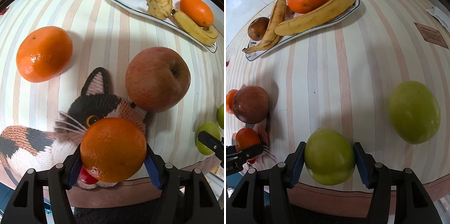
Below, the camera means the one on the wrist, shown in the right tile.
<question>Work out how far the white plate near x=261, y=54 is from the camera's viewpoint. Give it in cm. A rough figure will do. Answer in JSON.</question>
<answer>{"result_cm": 14}</answer>
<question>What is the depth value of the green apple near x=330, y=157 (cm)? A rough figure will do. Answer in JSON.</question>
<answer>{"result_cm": 8}</answer>
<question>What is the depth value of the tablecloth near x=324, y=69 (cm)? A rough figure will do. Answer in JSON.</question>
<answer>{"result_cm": 14}</answer>
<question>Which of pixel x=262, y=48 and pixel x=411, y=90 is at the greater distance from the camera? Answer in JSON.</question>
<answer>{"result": "pixel x=262, y=48"}</answer>
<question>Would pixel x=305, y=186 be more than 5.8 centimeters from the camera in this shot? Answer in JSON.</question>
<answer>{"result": true}</answer>
